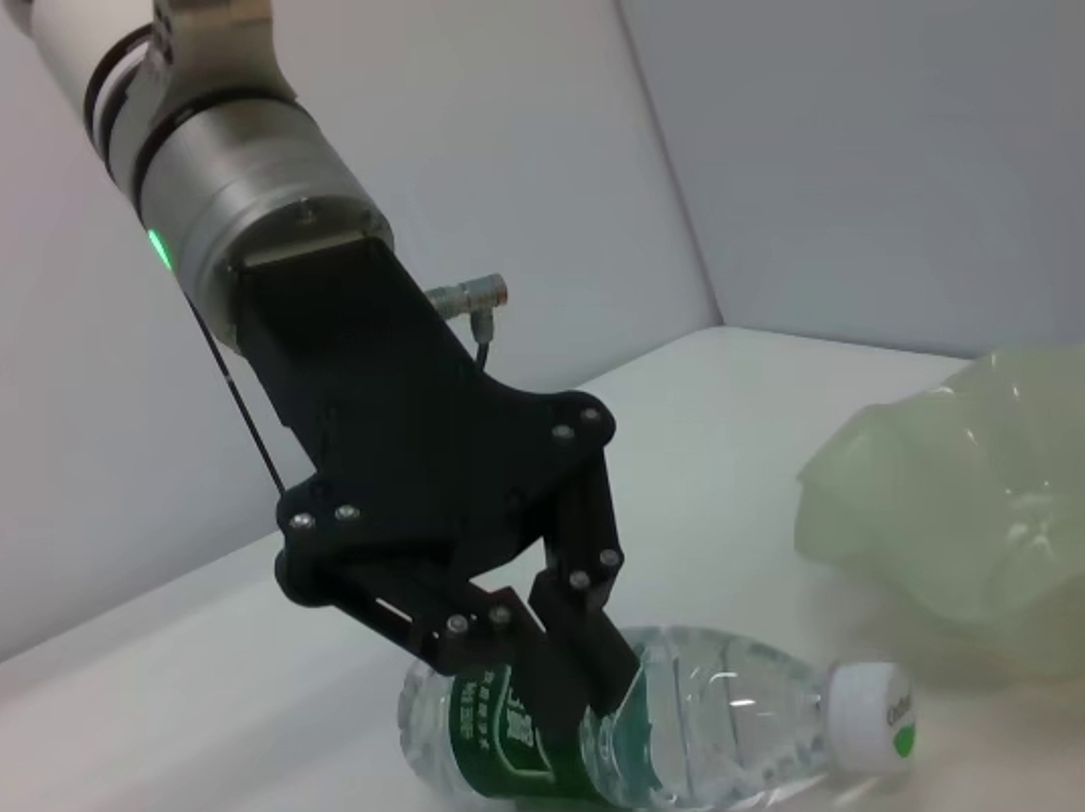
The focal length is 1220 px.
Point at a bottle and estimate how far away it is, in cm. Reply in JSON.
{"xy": [722, 722], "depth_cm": 38.3}
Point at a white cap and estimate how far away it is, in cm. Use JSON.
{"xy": [869, 716], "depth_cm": 35.8}
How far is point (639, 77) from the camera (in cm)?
86.4
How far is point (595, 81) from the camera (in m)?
0.86
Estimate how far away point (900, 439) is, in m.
0.51
